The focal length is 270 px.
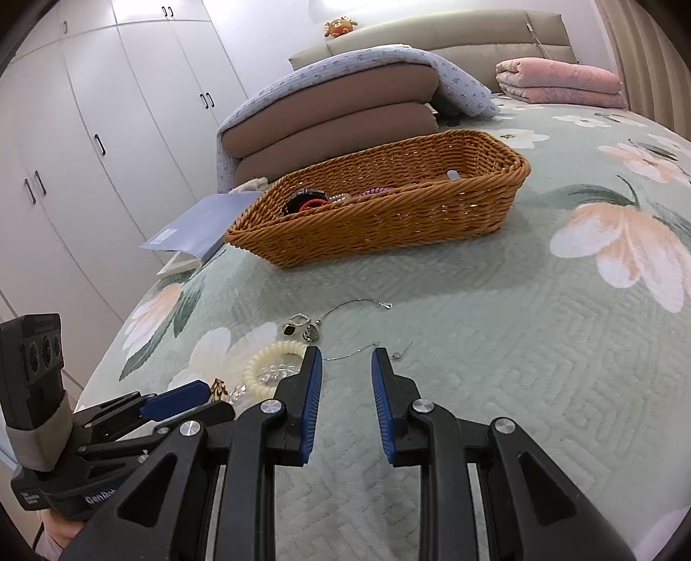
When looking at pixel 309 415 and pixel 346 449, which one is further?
pixel 346 449

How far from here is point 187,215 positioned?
526 millimetres

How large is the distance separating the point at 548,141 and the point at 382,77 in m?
0.416

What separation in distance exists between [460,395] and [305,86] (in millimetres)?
747

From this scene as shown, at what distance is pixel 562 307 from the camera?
130mm

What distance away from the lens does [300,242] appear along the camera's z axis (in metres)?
0.247

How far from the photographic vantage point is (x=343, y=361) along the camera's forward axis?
0.548ft

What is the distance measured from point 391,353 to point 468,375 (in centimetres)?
4.9

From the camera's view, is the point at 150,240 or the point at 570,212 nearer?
the point at 570,212

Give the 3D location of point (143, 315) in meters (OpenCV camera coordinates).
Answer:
(-0.349, 0.058, 0.370)

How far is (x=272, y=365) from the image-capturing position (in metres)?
0.188

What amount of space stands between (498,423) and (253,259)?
329mm

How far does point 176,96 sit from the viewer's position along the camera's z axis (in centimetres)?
110.8

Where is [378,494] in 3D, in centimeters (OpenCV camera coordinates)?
(1.6, 9.9, 9.6)

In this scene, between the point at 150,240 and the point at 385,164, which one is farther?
the point at 150,240

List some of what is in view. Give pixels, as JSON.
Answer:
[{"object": "thin chain", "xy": [359, 352]}]

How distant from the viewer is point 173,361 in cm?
23.4

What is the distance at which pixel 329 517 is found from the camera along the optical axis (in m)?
0.092
